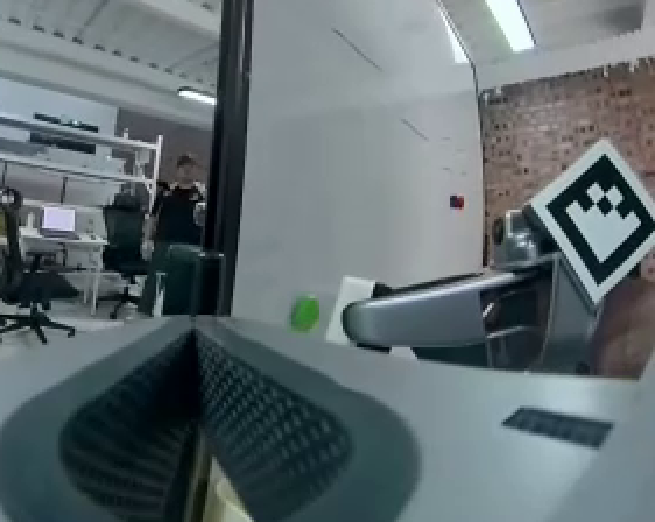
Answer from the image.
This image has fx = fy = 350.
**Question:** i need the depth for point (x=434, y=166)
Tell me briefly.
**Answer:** From where the picture was taken, point (x=434, y=166) is about 67 centimetres away.

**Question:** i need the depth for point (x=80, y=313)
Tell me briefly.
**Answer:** From where the picture was taken, point (x=80, y=313) is about 299 centimetres away.

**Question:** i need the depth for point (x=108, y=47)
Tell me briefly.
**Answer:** From where the picture was taken, point (x=108, y=47) is about 310 centimetres away.

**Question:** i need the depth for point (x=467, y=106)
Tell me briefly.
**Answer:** From where the picture was taken, point (x=467, y=106) is about 105 centimetres away.

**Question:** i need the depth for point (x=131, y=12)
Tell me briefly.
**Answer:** From where the picture was taken, point (x=131, y=12) is about 244 centimetres away.

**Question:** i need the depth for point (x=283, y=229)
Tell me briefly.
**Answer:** From where the picture was taken, point (x=283, y=229) is about 27 centimetres away.

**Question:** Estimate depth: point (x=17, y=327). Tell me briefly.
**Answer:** The camera sees point (x=17, y=327) at a depth of 219 centimetres.

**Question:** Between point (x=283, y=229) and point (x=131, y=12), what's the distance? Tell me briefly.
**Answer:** The distance of point (x=283, y=229) from point (x=131, y=12) is about 363 centimetres.

